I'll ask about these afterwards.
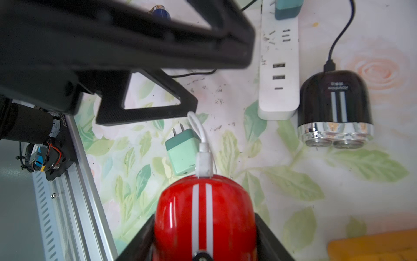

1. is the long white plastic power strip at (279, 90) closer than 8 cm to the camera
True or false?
false
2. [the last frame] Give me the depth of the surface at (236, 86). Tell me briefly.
Depth: 20.5 cm.
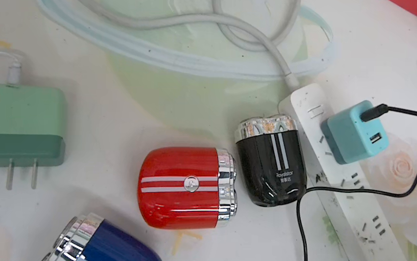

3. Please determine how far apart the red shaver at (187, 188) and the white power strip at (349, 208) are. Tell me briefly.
I'd say 14.3 cm.
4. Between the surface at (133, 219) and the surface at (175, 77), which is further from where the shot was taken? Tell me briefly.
I think the surface at (175, 77).
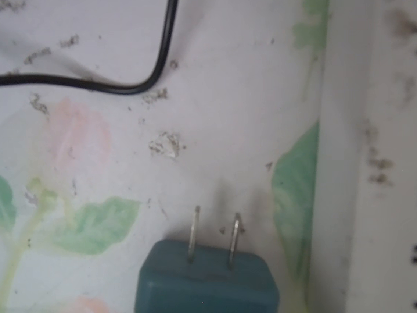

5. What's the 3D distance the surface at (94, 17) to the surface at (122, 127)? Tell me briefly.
About 3.5 cm.
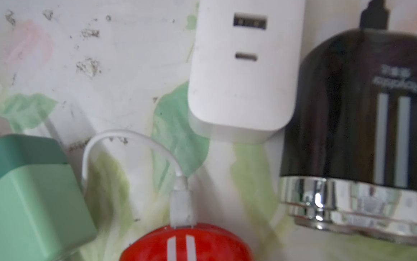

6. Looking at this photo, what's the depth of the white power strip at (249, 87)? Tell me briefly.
Around 9.5 cm.
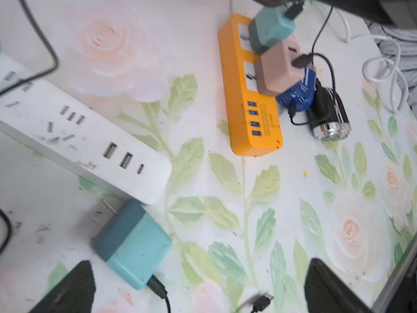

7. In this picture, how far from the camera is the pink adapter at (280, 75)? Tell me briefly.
Approximately 26.3 cm.
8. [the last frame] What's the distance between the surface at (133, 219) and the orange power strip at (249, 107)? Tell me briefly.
Around 16.0 cm, point to point.
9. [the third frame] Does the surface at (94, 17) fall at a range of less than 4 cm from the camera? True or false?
false
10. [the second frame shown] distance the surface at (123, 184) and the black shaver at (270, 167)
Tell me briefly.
My estimate is 11.1 cm.
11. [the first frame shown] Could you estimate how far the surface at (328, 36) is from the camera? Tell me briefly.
18.0 cm or so.
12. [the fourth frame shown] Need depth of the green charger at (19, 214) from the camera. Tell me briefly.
8.2 cm.
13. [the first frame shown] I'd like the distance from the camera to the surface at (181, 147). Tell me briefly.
About 19.0 cm from the camera.
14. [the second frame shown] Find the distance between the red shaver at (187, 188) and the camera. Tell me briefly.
Somewhere near 23.5 cm.
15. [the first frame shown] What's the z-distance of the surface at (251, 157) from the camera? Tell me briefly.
It's 17.9 cm away.
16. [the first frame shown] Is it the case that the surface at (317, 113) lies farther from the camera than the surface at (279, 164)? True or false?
false
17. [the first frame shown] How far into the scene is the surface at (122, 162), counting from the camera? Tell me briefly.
Close to 24.2 cm.
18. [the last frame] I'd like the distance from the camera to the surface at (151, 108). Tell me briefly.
Roughly 25.3 cm.
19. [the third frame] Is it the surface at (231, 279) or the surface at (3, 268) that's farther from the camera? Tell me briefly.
the surface at (3, 268)
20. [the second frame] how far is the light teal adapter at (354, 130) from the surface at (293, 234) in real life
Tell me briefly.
10.2 cm or so.
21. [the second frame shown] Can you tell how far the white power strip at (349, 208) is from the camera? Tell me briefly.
I'd say 26.6 cm.
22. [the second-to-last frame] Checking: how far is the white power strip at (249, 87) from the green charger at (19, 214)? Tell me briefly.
Best guess: 9.7 cm.
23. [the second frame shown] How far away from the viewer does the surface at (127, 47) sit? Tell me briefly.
The camera is 28.8 cm from the surface at (127, 47).
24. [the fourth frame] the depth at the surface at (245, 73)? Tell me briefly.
It's 9.6 cm away.
